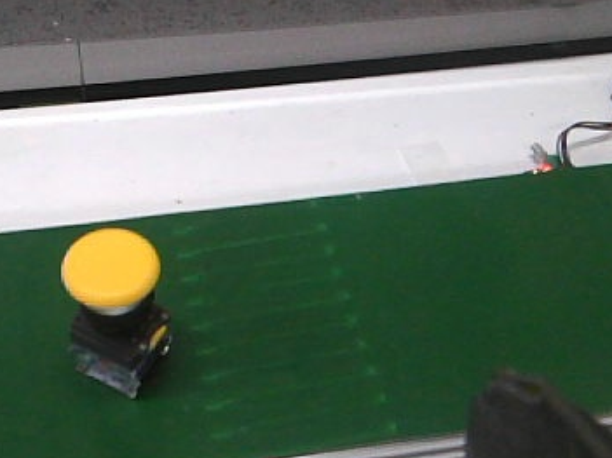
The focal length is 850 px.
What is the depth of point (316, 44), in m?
0.608
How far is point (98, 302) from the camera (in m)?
0.330
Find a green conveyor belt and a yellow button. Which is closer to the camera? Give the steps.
Green conveyor belt: pixel (342, 323), depth ≈ 40.7 cm
Yellow button: pixel (110, 267), depth ≈ 33.5 cm
Comparison: 33.5 < 40.7
Closer to the camera: yellow button
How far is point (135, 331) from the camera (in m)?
0.359
